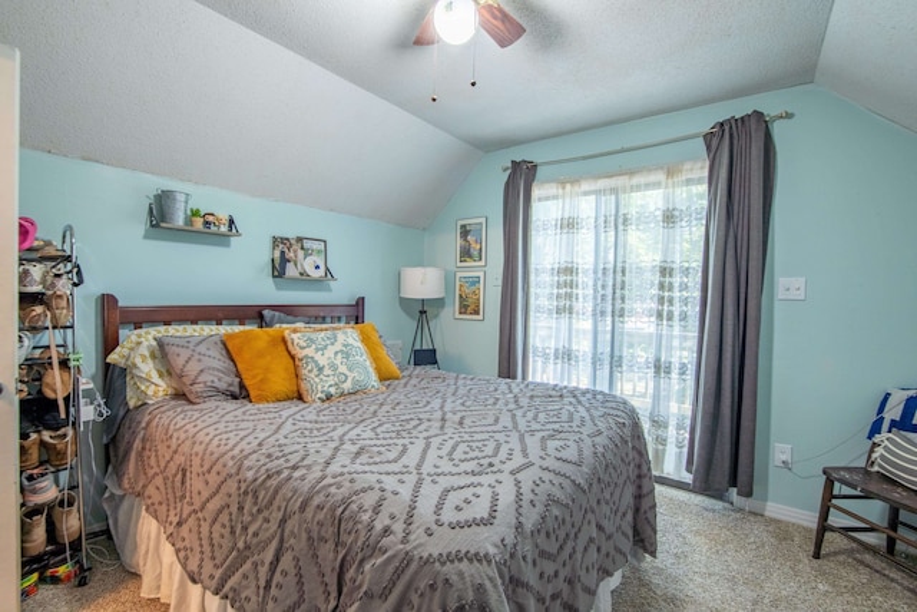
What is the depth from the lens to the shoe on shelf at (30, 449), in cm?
171.5
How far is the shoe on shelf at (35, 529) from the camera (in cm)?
174.2
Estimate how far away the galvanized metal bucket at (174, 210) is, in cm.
231.2
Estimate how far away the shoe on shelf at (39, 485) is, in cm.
174.0
